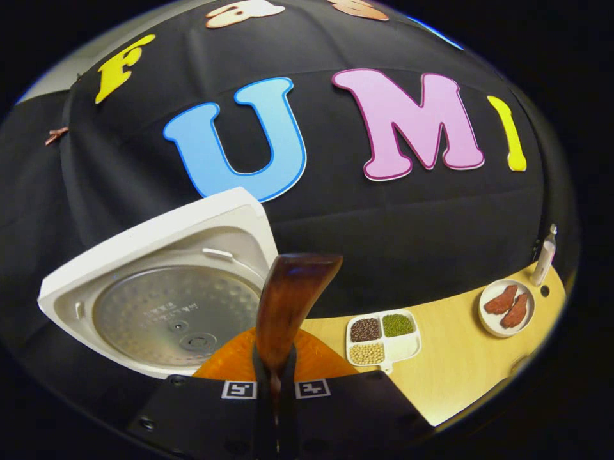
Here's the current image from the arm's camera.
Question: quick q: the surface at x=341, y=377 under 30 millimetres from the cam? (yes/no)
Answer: no

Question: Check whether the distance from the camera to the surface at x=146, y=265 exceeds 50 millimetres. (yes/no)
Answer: yes

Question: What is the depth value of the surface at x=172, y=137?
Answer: It's about 319 millimetres away.

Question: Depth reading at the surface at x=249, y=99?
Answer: I'd estimate 332 millimetres.

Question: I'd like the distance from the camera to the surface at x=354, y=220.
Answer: Somewhere near 456 millimetres.

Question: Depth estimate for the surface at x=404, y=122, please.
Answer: Approximately 353 millimetres.

